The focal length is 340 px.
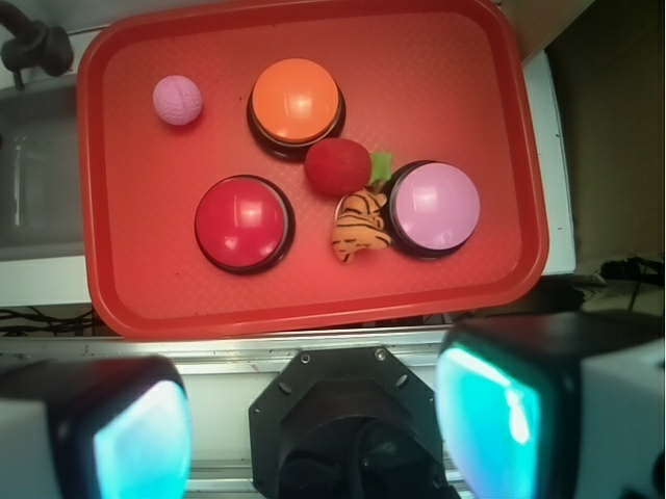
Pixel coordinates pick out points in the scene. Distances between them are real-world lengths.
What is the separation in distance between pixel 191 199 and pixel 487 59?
0.305m

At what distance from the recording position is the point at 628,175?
24.8cm

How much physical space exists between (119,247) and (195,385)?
0.144 metres

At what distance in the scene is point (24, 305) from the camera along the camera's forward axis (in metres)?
0.314

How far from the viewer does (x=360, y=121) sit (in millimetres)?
307

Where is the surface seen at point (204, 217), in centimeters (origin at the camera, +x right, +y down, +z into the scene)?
(-9.0, -2.9, 27.4)

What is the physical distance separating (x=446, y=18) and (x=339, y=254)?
249mm

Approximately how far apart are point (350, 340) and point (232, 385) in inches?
4.42

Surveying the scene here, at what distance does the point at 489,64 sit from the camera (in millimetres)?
309

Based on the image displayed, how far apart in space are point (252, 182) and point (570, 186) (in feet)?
0.961

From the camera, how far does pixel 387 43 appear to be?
12.19 inches

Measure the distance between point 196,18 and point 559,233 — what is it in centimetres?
38.9

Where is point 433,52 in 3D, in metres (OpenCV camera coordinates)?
(0.109, -0.188, 0.309)

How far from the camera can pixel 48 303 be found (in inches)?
12.42

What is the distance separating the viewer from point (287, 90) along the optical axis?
0.275 m

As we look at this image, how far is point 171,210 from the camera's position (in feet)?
1.018

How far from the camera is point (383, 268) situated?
30.6 centimetres

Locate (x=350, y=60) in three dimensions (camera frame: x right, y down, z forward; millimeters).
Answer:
(31, -178, 309)
